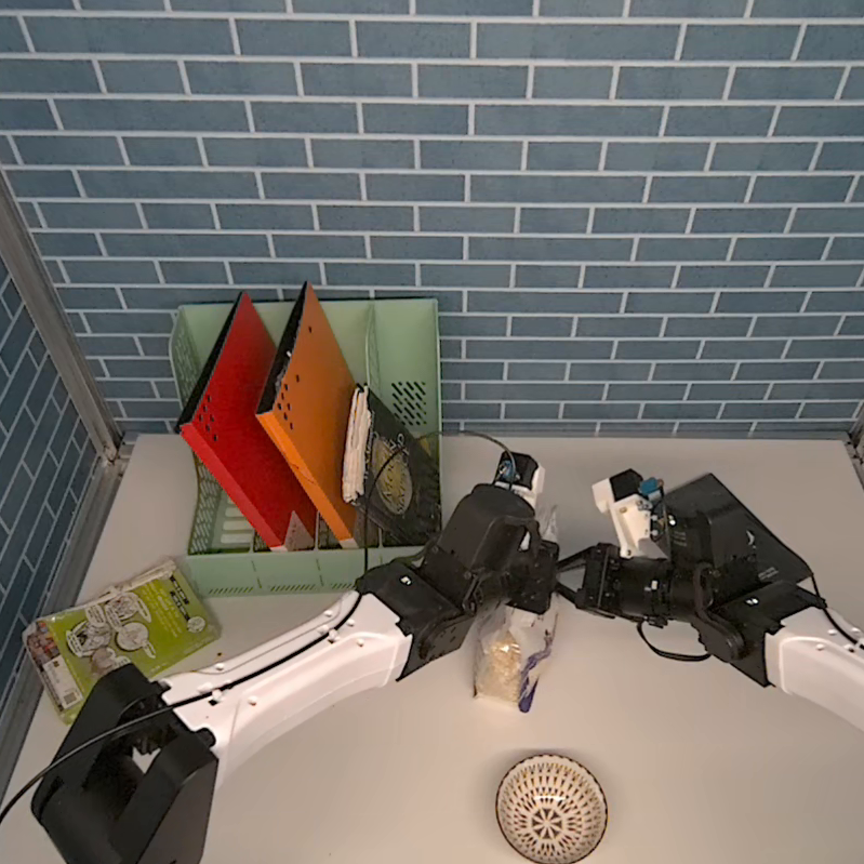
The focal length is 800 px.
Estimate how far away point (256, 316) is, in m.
1.017
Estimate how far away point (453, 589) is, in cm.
64.8
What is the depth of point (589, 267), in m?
1.038
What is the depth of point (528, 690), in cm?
93.5
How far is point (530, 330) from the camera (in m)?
1.113
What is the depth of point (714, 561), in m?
0.675
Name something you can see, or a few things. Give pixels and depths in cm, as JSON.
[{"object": "mint green file crate", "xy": [388, 347], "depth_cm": 105.6}, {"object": "red perforated divider", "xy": [218, 414], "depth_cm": 86.5}]
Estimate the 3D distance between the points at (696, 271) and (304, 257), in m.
0.513
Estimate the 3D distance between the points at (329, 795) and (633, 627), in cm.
38.1
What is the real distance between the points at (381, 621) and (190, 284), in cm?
67.3
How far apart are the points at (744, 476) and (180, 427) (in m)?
0.815
